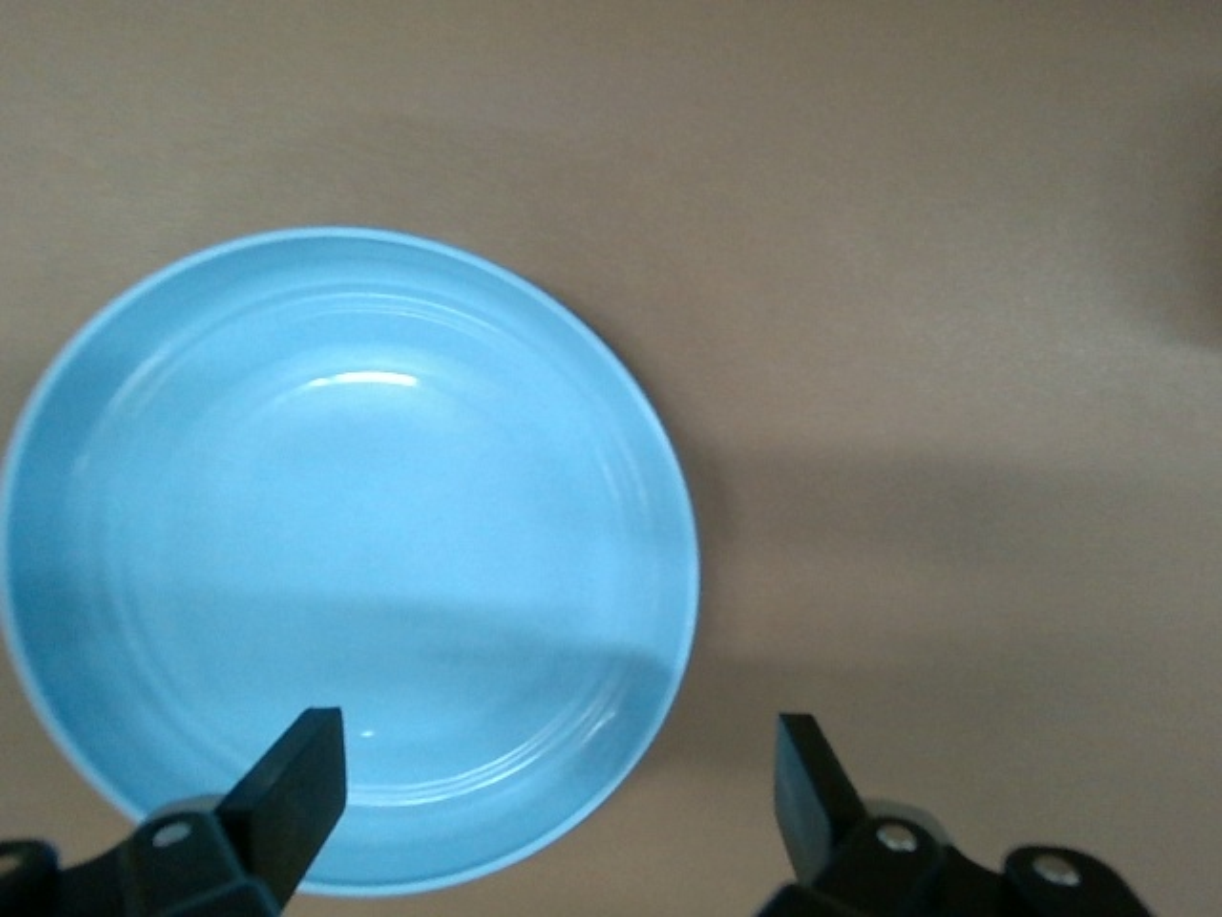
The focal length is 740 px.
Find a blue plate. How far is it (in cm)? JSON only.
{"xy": [333, 467], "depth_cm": 22.5}
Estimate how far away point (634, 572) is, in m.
0.227
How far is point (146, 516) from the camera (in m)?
0.223
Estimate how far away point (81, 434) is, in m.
0.212
